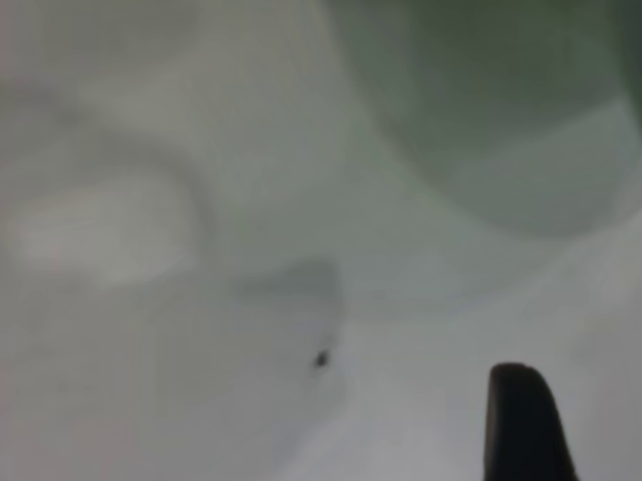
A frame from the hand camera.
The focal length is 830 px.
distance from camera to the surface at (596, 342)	29.2 centimeters
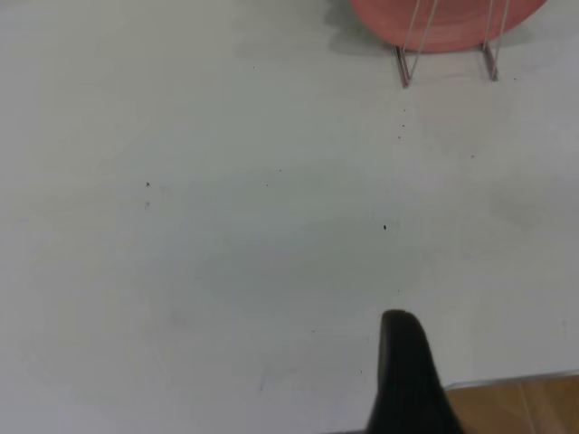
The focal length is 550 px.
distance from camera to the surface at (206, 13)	59.5 centimeters
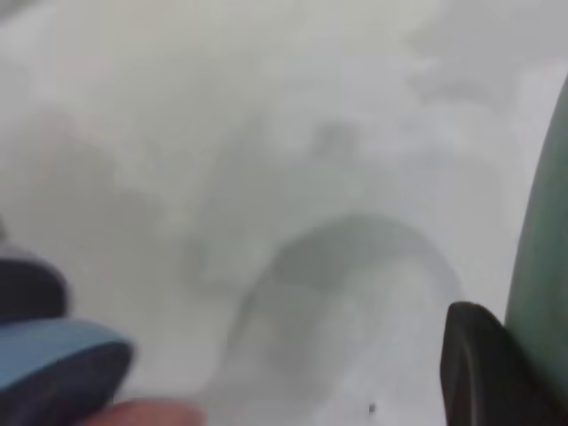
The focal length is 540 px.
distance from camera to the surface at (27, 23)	34.0 centimeters
